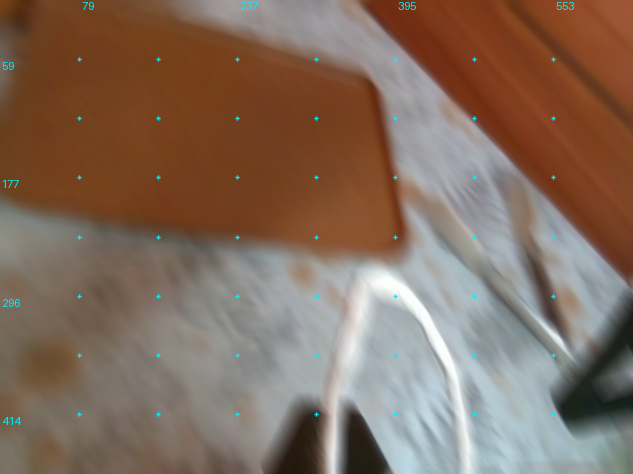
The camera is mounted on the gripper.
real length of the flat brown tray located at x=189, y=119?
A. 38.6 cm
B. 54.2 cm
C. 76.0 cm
A
